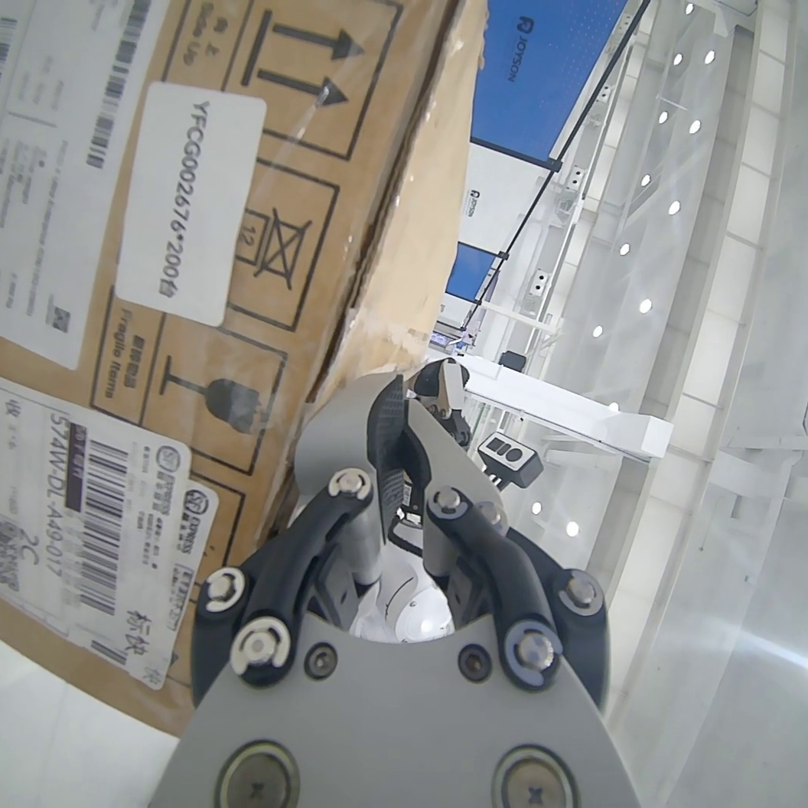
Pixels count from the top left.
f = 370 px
The real-world length of the white shipping label @ column 199, row 138 comes to approximately 5 centimeters.
From the lens, the cardboard box @ column 345, row 251 is about 8 centimeters away.
